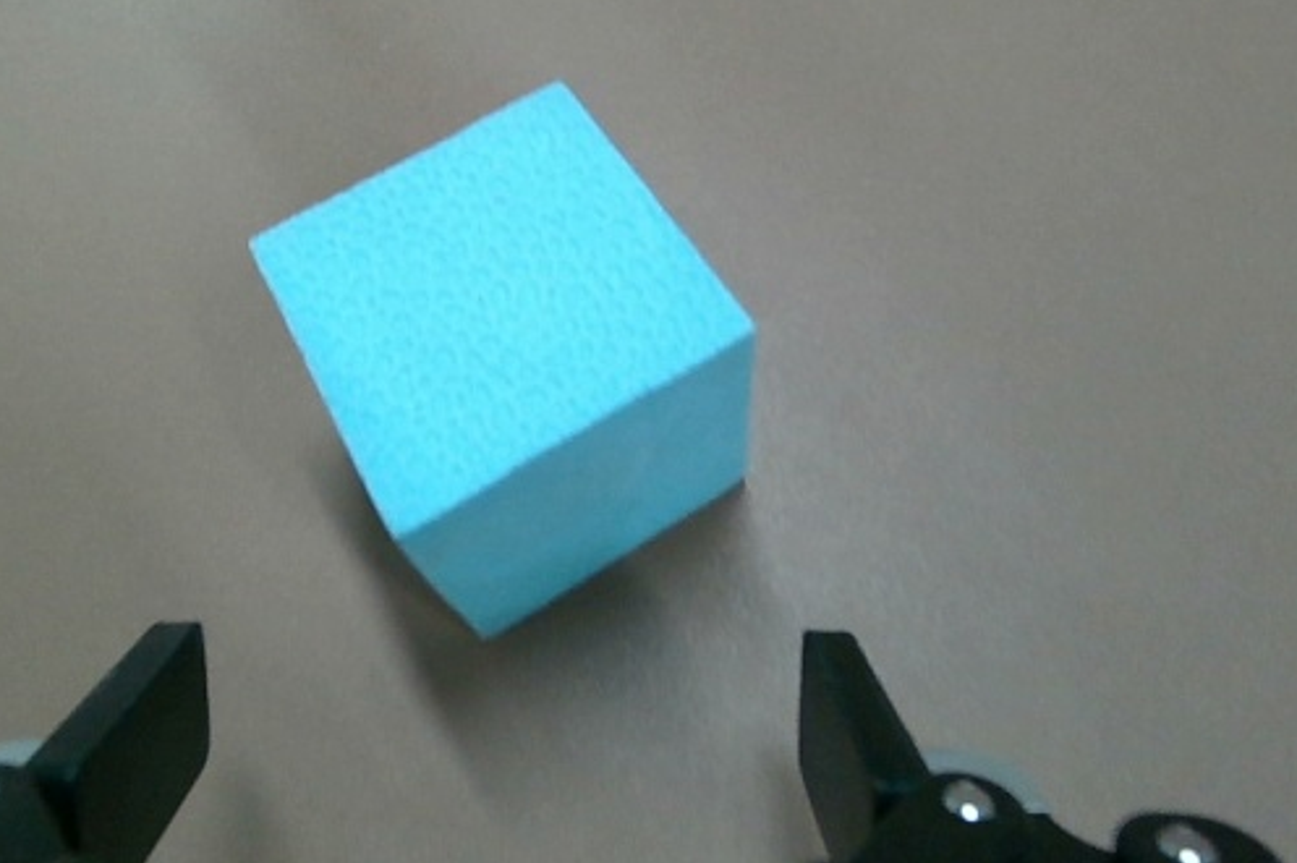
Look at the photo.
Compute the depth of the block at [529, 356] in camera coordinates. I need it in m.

Roughly 0.147 m

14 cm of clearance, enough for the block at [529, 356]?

Yes

